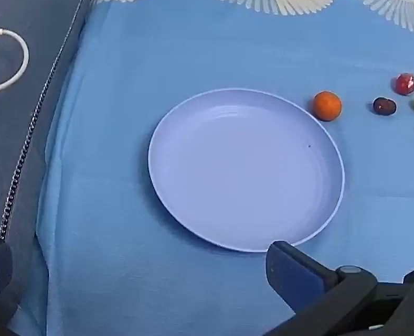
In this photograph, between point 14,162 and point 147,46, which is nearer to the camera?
point 14,162

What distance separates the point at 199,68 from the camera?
1.630ft

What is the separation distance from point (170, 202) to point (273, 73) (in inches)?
9.64

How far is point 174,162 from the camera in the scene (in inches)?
15.44

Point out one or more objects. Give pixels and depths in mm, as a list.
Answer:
- orange (326, 105): 452 mm
- dark date (385, 106): 465 mm
- empty pale blue plate (245, 168): 401 mm

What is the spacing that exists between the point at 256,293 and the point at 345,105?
0.273 meters

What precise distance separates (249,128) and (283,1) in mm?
303

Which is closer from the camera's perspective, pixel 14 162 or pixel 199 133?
pixel 14 162

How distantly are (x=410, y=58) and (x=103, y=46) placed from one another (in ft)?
1.559

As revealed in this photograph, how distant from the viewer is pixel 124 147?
0.407m

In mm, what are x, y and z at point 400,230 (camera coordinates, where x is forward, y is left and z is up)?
(380, -209, -67)

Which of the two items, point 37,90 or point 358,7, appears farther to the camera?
point 358,7

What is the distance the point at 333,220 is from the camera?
38.0 centimetres

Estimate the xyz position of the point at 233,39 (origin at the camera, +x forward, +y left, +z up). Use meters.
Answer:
(0.540, -0.040, 0.183)

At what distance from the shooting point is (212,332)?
31.0 cm

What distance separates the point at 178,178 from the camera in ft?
1.256

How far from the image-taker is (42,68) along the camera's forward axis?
0.386 meters

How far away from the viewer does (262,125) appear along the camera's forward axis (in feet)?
1.425
